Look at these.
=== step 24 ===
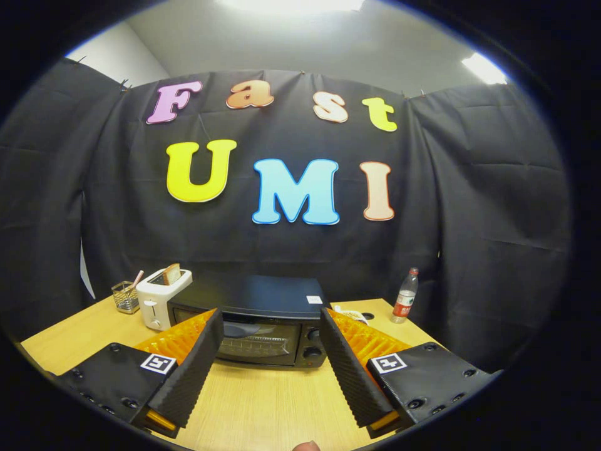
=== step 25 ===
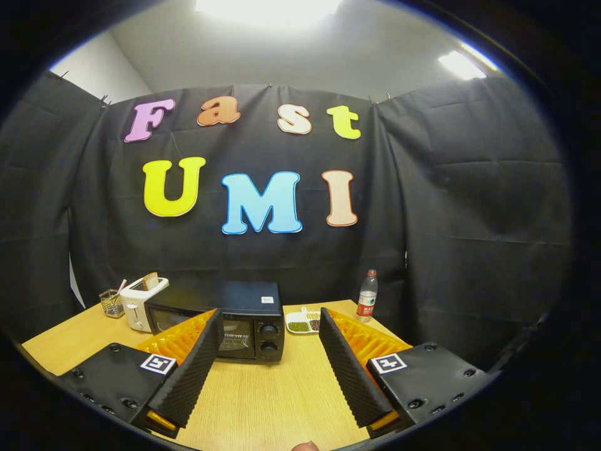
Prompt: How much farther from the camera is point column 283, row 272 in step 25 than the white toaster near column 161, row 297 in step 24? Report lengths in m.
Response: 0.539 m

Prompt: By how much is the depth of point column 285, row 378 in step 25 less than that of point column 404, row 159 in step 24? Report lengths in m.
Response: 0.595 m

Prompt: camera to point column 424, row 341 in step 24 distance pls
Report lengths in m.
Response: around 0.409 m

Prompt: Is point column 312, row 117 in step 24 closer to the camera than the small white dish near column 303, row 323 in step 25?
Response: no

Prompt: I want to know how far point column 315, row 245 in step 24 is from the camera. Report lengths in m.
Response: around 0.854 m

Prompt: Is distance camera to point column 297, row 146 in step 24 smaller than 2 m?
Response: yes

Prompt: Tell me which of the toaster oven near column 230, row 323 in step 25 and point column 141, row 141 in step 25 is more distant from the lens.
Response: point column 141, row 141 in step 25

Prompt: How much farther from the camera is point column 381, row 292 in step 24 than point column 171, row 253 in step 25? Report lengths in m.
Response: 0.127 m

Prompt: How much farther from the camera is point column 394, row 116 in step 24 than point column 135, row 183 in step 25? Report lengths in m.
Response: 0.179 m

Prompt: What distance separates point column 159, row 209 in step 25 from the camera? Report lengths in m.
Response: around 0.779 m

